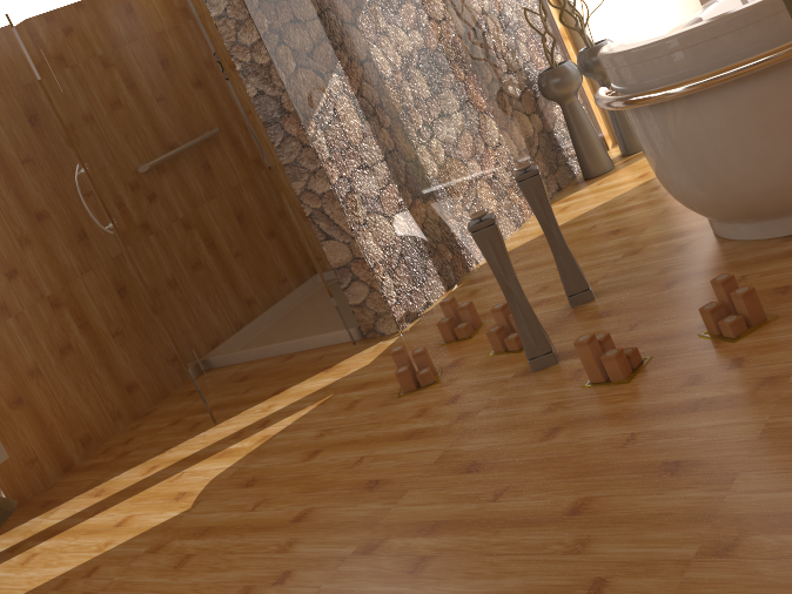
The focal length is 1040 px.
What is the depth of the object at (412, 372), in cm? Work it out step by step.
Edge pixels: (400, 343), (411, 392)
Actual size ~ 15.8 cm
Size in pixels = sqrt((411 - 400)**2 + (392 - 343)**2) = 50 px
Depth = focal length * actual size / size in pixels = 1040 * 15.8 / 50 = 328.6 cm
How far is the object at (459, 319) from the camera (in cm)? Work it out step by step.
Edge pixels: (448, 296), (448, 343)
Actual size ~ 16.1 cm
Size in pixels = 343 - 296 = 47 px
Depth = focal length * actual size / size in pixels = 1040 * 16.1 / 47 = 356.3 cm
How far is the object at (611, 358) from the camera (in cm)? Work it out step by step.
Edge pixels: (580, 359), (644, 359)
Actual size ~ 16.6 cm
Size in pixels = 644 - 580 = 64 px
Depth = focal length * actual size / size in pixels = 1040 * 16.6 / 64 = 269.8 cm
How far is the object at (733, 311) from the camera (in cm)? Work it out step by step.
Edge pixels: (716, 276), (740, 337)
Actual size ~ 16.3 cm
Size in pixels = sqrt((740 - 716)**2 + (337 - 276)**2) = 66 px
Depth = focal length * actual size / size in pixels = 1040 * 16.3 / 66 = 256.8 cm
